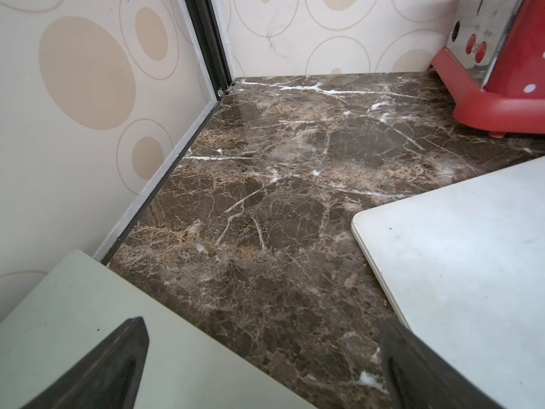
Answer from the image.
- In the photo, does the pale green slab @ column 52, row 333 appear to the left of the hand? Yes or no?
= Yes.
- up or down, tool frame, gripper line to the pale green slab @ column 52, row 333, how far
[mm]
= 78 down
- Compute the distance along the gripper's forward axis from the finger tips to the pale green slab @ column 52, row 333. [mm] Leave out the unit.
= 52
